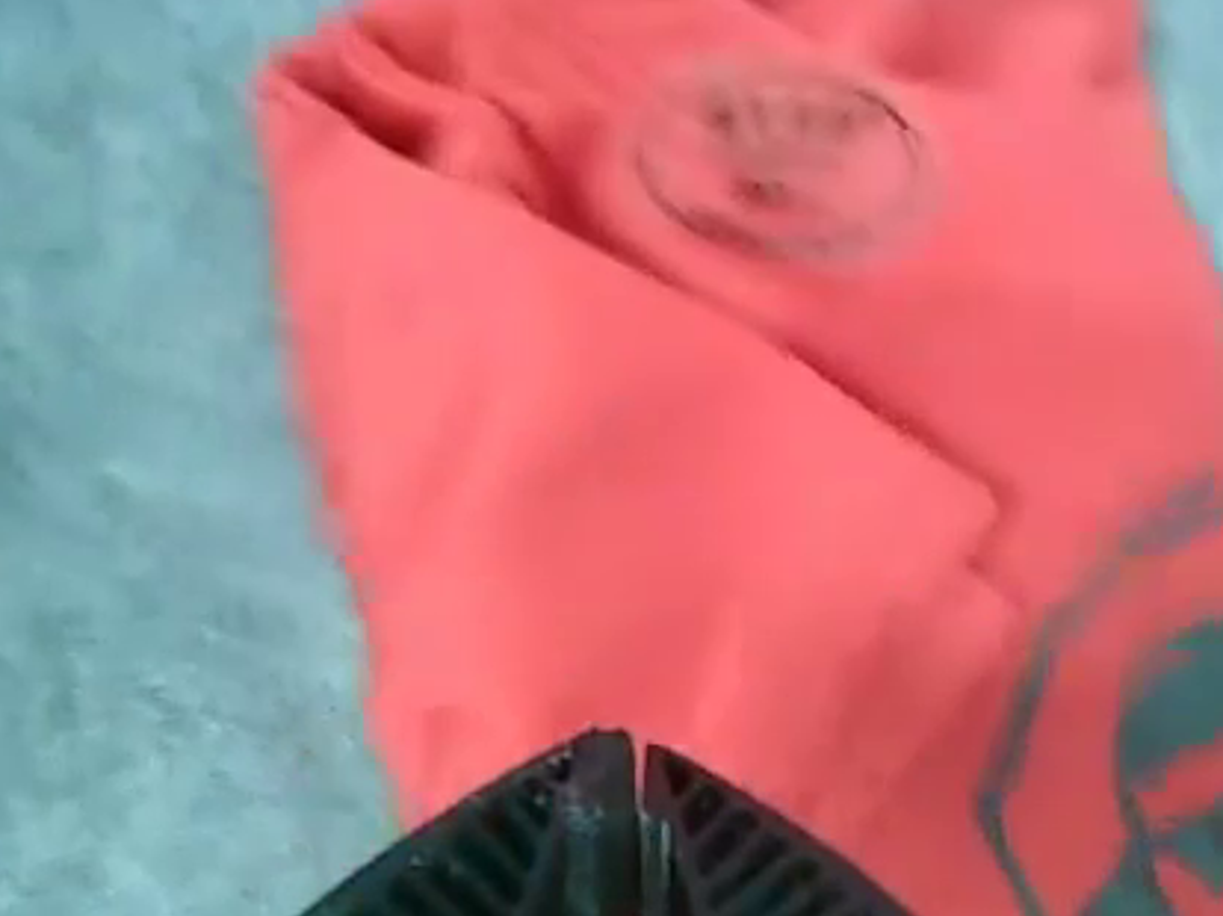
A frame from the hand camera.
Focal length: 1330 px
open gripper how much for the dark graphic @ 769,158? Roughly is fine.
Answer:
approx. 0.02 metres
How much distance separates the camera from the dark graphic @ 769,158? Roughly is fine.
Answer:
approx. 0.17 metres
